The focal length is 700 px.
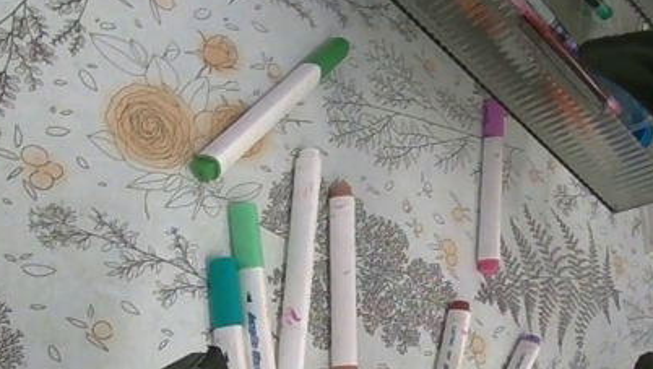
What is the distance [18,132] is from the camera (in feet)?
0.96

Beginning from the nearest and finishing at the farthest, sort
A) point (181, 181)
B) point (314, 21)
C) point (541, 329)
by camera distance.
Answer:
point (181, 181), point (314, 21), point (541, 329)

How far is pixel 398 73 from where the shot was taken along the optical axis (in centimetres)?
42.9

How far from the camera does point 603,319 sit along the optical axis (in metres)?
0.48

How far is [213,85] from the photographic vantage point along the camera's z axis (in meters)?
0.35

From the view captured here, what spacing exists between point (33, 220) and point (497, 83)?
0.24 meters

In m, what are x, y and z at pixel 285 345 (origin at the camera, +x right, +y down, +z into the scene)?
(-0.018, 0.073, 0.318)

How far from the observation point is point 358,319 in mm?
355

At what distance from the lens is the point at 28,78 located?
0.30 m

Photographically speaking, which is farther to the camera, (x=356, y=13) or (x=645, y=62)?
(x=356, y=13)

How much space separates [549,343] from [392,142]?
16.9 cm

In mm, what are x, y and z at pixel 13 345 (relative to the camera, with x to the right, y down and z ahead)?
(-112, 59, 266)

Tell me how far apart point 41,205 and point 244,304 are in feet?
0.29

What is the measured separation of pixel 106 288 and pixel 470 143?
0.25 metres

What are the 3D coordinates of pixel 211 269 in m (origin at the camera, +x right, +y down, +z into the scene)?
(-0.049, 0.038, 0.315)

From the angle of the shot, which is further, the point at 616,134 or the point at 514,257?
the point at 514,257

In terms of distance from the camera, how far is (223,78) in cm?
35.6

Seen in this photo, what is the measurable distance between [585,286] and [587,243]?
35mm

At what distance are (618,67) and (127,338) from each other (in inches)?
9.69

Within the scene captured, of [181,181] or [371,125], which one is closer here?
[181,181]

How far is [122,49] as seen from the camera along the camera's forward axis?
331mm

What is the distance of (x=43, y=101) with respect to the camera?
30.3cm

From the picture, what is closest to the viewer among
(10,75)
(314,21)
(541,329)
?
(10,75)
